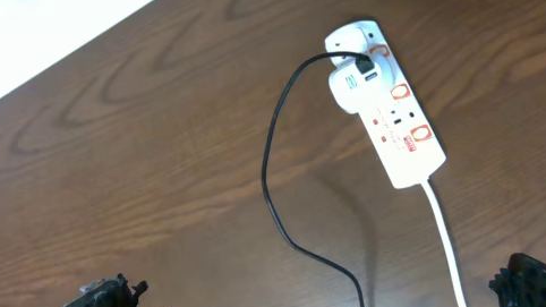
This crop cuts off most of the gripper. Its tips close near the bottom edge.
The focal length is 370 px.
You're trying to reach the white adapter @ 372,91. Move left or right?
Answer:
Right
Distance from the jaw tips to the white adapter @ 372,91 along the approach axis?
Answer:
Roughly 325 mm
